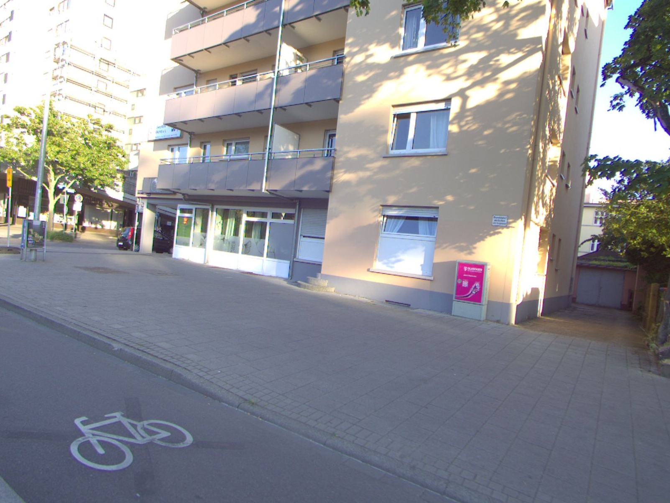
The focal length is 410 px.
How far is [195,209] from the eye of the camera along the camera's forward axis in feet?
63.8

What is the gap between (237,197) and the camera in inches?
690

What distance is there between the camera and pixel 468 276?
9.97m

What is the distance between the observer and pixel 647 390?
5.65m

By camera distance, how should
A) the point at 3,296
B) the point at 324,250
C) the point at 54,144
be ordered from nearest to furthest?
the point at 3,296
the point at 324,250
the point at 54,144

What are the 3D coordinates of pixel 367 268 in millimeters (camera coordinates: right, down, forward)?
(956, 493, 12018)

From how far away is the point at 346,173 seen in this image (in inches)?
498

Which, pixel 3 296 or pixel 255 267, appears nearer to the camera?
pixel 3 296

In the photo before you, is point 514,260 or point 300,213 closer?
point 514,260

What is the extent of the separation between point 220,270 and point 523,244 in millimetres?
11135

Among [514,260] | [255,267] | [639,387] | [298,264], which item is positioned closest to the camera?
[639,387]

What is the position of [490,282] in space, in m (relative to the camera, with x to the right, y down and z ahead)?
(3.76, 0.71, 10.01)

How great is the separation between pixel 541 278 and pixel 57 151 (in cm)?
3165

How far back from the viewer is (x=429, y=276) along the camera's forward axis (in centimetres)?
1103

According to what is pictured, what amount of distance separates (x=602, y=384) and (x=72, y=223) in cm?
5317

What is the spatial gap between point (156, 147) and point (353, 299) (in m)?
15.1

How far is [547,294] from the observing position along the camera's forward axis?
14165 millimetres

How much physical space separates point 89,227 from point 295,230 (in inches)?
1676

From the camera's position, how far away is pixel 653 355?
7732mm

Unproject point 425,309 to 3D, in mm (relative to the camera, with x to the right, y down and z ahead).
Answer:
(2385, 1466, 10876)

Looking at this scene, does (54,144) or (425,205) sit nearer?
(425,205)

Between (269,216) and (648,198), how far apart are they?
12.2m

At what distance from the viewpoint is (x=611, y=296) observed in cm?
2515
